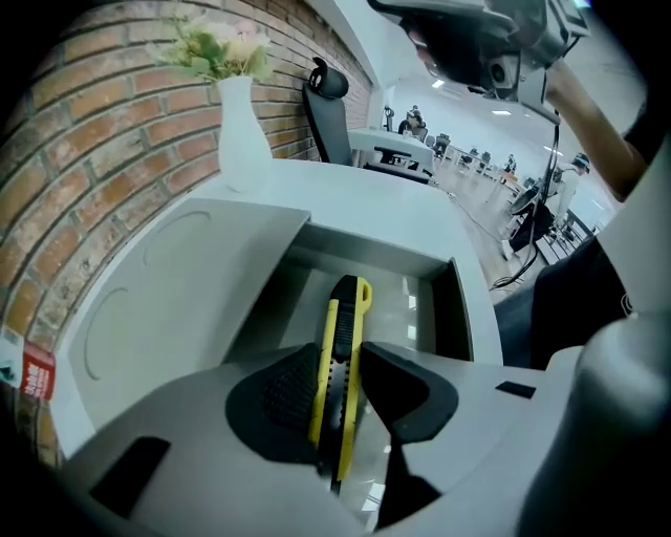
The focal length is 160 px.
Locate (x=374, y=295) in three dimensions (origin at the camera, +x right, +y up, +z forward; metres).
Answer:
(0.041, -0.029, 0.165)

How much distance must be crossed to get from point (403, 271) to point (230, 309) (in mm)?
175

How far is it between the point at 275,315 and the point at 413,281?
0.522 feet

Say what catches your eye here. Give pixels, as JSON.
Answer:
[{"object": "open grey box", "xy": [451, 305]}]

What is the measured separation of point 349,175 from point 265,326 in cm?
35.8

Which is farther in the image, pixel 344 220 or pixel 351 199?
pixel 351 199

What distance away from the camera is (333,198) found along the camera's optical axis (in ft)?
0.863

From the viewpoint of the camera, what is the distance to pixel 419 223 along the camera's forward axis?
237 millimetres

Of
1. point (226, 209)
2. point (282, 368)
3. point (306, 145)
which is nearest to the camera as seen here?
point (282, 368)

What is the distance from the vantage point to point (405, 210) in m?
0.262

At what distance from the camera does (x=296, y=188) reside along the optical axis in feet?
0.921

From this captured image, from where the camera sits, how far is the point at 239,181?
0.808ft

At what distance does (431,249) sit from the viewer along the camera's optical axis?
19.8 centimetres

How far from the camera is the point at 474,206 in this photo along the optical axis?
2466 millimetres

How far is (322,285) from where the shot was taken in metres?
0.169

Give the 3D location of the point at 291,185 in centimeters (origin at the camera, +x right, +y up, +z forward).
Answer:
(-8.8, 16.6, 28.9)

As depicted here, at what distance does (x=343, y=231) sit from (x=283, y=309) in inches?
4.06

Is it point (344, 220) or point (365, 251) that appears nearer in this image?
point (365, 251)
